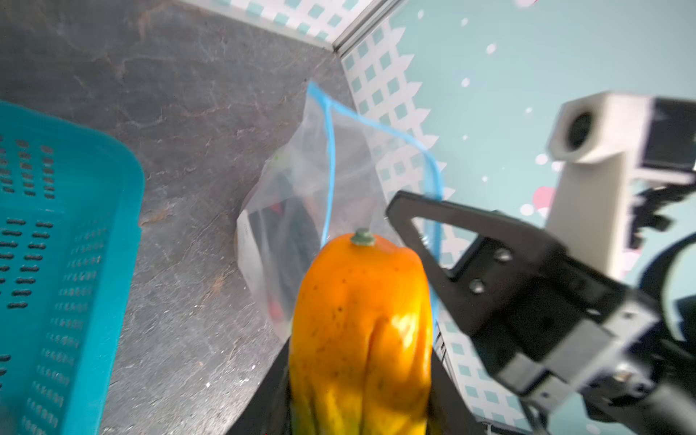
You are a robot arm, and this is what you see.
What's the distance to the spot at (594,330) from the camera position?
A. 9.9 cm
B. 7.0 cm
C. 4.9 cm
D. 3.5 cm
A
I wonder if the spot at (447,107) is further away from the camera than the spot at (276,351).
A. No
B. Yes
B
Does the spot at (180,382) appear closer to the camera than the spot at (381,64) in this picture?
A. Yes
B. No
A
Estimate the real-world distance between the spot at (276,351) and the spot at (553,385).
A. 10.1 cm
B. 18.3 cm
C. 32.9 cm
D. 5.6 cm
C
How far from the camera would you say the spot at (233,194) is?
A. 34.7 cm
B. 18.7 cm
A
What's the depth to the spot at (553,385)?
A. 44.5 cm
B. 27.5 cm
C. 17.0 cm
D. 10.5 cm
D
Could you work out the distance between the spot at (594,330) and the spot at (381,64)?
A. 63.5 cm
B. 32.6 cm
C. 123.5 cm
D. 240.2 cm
A
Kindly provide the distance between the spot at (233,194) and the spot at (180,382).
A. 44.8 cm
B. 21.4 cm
B
